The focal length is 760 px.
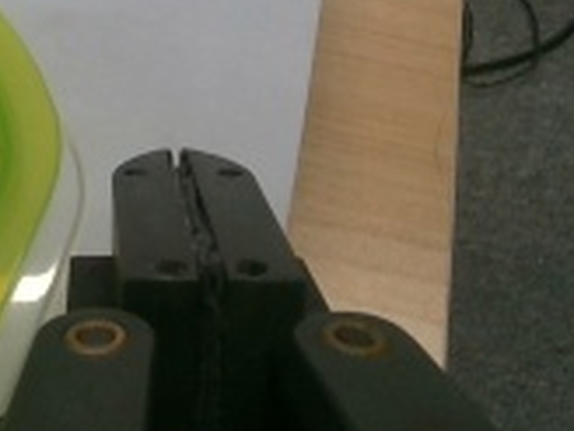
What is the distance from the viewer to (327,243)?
0.187m

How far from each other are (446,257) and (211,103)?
6.6cm

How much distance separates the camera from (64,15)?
0.184 meters

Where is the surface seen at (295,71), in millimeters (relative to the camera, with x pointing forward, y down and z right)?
(187, -35, 1)

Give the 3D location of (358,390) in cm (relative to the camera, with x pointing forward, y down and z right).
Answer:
(6.6, 1.4, 0.5)

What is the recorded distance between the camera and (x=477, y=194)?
3.043 ft

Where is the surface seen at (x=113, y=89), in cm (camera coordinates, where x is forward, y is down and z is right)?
(17.7, -3.0, -4.1)

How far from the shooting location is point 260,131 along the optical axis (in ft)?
0.586

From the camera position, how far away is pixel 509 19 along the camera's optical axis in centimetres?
104.2

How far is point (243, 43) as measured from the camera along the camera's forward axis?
189mm

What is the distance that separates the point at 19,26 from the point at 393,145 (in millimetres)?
100

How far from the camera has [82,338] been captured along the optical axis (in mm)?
71

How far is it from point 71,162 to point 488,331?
0.748 m

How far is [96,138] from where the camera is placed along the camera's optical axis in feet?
0.561

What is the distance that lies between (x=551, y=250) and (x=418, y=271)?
2.503ft

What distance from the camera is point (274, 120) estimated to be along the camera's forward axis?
18.0cm
